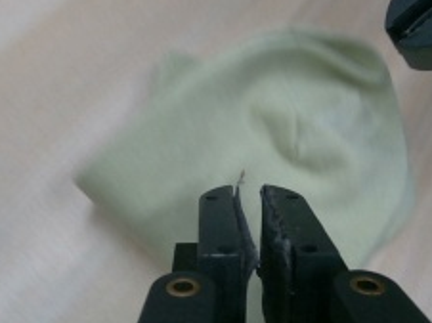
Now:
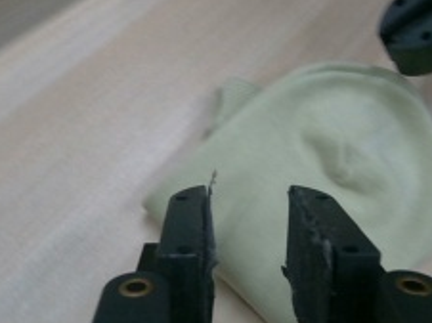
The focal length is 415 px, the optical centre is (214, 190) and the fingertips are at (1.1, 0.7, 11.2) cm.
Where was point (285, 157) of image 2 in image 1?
[233, 135]
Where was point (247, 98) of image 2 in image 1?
[192, 71]
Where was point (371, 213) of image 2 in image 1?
[327, 193]
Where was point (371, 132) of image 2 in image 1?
[328, 106]
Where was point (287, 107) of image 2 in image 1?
[236, 81]
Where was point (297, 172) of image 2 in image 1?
[246, 151]
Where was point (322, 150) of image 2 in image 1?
[272, 126]
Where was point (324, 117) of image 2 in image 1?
[275, 91]
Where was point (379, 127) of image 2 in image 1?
[337, 100]
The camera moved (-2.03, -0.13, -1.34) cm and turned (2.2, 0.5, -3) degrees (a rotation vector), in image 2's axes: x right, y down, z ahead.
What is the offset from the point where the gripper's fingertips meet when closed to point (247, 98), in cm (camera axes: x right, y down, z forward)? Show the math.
Match in image 1: (192, 71)
Lens distortion: small
Corrected for the turn = (192, 71) rotated by (-2.2, -0.5, 3) degrees = (194, 87)
Shift in x = 194 - 247 = -53 px
Pixels from centre = 194 - 214 = -20 px
Depth = (focal length * move right - pixels from centre * move ahead) / shift = (415 * (-2.03) - (-20) * (-1.34)) / (-53) = (-842.45 - 26.8) / (-53) = -869.25 / (-53) = 16.4 cm
Right of the camera = (x - centre x) * depth / focal length = (247 - 214) * 16.4 / 415 = 1.3 cm
Down from the camera = (y - centre y) * depth / focal length = (98 - 190) * 16.4 / 415 = -3.6 cm
Offset = (right, down, depth) - fingertips = (1.3, -3.6, 16.4) - (1.1, 0.7, 11.2) = (0.2, -4.3, 5.2) cm
Is that point where the fingertips would close? no
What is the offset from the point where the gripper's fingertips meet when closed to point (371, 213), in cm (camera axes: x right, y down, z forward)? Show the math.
Match in image 1: (327, 193)
Lens distortion: small
Corrected for the turn = (327, 193) rotated by (-2.2, -0.5, 3) degrees = (323, 215)
Shift in x = 323 - 371 = -48 px
Pixels from centre = 323 - 214 = 109 px
Depth = (focal length * move right - pixels from centre * move ahead) / shift = (415 * (-2.03) - 109 * (-1.34)) / (-48) = (-842.45 - (-146.06)) / (-48) = -696.39 / (-48) = 14.5 cm
Right of the camera = (x - centre x) * depth / focal length = (371 - 214) * 14.5 / 415 = 5.5 cm
Down from the camera = (y - centre y) * depth / focal length = (213 - 190) * 14.5 / 415 = 0.8 cm
Offset = (right, down, depth) - fingertips = (5.5, 0.8, 14.5) - (1.1, 0.7, 11.2) = (4.4, 0.1, 3.3) cm
Is that point where the fingertips would close? no
